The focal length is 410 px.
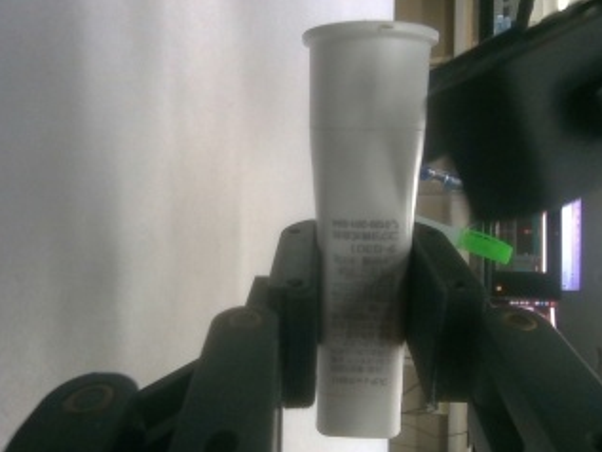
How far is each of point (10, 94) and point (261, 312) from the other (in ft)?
0.233

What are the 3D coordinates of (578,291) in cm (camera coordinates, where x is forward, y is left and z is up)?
(251.7, -176.2, -41.6)

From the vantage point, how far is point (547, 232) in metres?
1.563

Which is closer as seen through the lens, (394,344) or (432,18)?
(394,344)

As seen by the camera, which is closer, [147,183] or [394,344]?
[394,344]

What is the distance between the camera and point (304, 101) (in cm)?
23.9

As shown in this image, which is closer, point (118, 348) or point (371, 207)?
point (371, 207)

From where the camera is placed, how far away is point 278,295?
7.3cm

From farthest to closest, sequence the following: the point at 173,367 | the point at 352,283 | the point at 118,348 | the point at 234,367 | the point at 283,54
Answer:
1. the point at 283,54
2. the point at 173,367
3. the point at 118,348
4. the point at 352,283
5. the point at 234,367

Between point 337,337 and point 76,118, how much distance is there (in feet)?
0.267

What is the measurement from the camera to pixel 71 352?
0.336 ft

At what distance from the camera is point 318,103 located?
0.244 ft

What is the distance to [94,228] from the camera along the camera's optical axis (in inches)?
4.26

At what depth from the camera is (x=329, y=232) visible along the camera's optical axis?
0.261 ft

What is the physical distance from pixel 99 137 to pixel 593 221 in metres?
3.025

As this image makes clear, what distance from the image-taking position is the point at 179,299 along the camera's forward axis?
0.139m

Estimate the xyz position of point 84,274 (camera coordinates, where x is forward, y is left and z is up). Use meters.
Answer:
(0.106, 0.054, -0.012)

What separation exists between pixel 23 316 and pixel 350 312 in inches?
2.77

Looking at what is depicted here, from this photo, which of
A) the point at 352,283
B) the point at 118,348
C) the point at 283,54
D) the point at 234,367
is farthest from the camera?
the point at 283,54

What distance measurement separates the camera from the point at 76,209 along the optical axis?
0.340 ft

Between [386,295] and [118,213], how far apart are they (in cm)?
7.7

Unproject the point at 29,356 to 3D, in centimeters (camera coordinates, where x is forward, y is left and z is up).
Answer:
(9.3, 5.9, -2.8)

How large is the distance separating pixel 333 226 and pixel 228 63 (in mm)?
113
